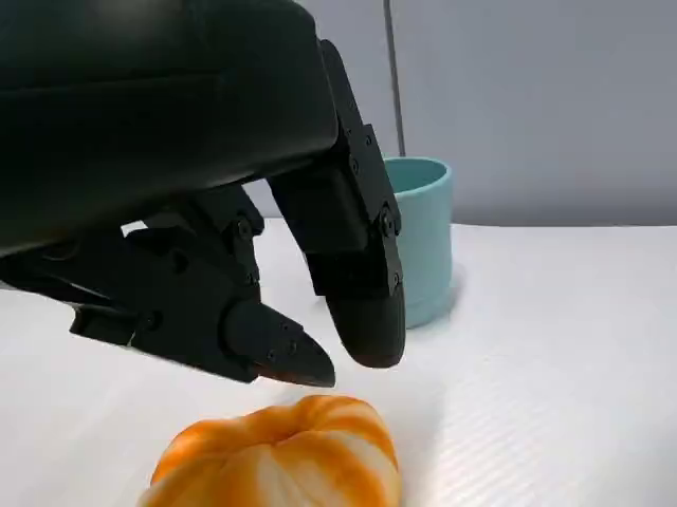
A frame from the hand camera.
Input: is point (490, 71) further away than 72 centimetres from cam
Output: no
